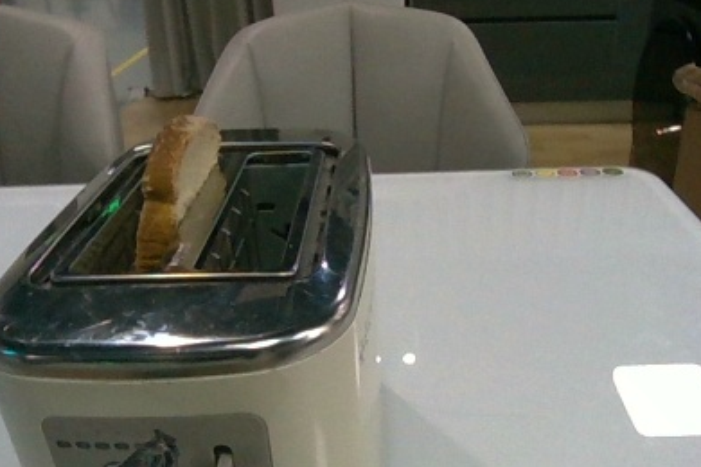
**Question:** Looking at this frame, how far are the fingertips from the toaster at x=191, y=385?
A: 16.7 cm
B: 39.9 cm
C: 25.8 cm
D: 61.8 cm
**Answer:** A

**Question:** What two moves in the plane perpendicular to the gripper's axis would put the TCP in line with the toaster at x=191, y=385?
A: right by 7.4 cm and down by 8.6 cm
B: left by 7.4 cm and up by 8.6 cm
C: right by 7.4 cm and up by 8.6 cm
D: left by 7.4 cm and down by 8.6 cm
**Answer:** D

